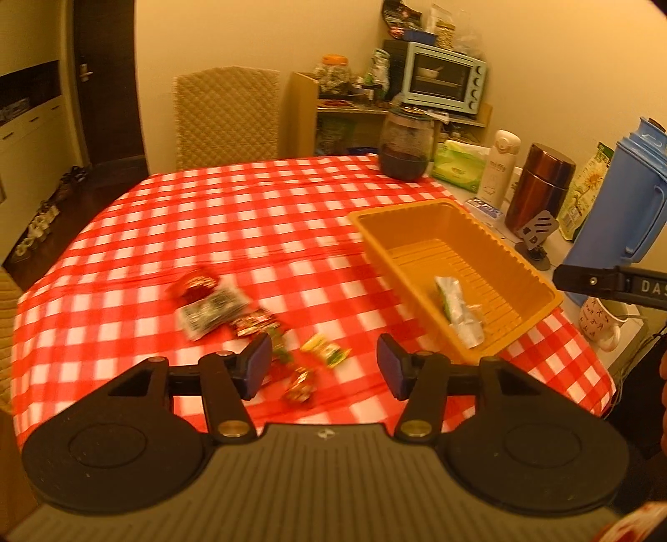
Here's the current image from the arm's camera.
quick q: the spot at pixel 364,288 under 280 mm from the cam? No
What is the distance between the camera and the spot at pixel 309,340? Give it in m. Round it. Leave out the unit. 0.34
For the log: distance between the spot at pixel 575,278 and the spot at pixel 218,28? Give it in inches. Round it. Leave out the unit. 58
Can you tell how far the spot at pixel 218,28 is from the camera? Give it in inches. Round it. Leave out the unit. 40
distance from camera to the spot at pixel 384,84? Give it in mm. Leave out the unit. 1227
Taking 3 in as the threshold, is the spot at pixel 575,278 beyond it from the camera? Yes
